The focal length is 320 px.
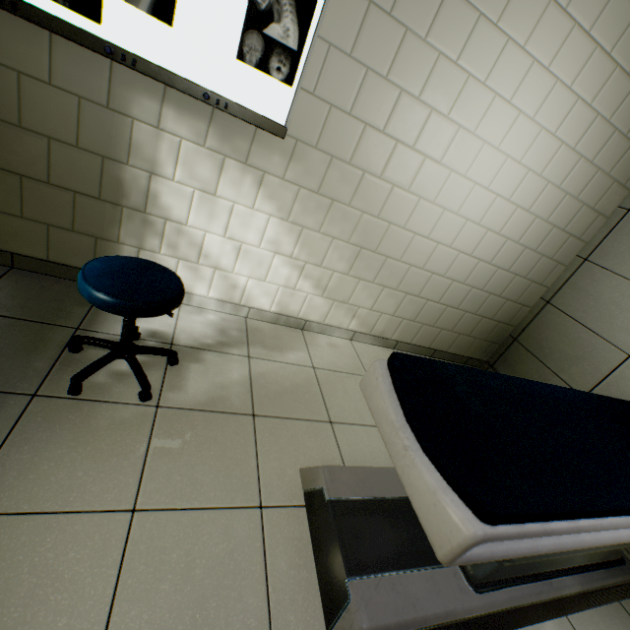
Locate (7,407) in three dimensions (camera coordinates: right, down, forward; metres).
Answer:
(-1.28, 0.38, 1.31)

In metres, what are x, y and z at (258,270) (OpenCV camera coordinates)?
(-0.43, -0.34, 2.39)

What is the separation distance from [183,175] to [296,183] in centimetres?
70

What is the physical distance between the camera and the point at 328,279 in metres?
2.57

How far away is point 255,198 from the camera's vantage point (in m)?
2.10

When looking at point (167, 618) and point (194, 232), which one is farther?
point (194, 232)

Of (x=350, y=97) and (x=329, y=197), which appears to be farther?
(x=329, y=197)

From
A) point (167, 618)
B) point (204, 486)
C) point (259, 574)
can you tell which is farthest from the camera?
point (204, 486)

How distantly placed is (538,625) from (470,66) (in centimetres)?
300

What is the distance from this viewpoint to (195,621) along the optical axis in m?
1.01

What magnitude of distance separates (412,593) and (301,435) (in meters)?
0.84

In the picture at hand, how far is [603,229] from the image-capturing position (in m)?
2.87

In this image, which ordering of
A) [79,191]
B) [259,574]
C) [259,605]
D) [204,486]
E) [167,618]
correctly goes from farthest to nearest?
1. [79,191]
2. [204,486]
3. [259,574]
4. [259,605]
5. [167,618]

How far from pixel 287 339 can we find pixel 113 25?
202 cm

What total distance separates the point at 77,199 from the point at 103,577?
1907 millimetres

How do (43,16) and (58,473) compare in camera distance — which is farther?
(43,16)

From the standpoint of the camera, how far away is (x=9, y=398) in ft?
4.41

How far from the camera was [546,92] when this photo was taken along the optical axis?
2127 mm

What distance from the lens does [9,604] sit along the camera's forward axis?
89cm

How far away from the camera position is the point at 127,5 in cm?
142

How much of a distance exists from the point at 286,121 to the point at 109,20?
887 mm

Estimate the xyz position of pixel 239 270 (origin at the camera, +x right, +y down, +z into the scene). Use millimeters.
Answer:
(-563, -335, 2354)

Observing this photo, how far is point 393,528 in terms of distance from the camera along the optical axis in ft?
4.61
